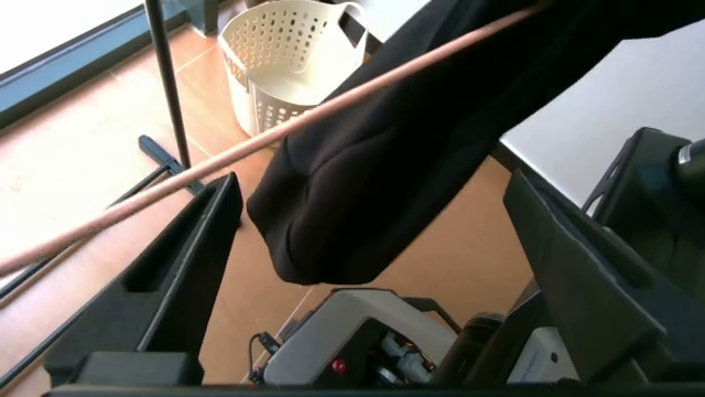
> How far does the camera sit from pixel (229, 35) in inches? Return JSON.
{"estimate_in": 40}
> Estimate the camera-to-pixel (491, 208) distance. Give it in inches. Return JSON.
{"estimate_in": 57}
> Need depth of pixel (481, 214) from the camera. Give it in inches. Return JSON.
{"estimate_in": 57}
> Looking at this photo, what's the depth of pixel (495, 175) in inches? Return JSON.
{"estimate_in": 60}
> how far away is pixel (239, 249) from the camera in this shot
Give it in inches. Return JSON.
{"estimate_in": 43}
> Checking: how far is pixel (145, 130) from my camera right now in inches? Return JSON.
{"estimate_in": 46}
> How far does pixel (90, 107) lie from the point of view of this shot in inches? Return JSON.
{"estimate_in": 45}
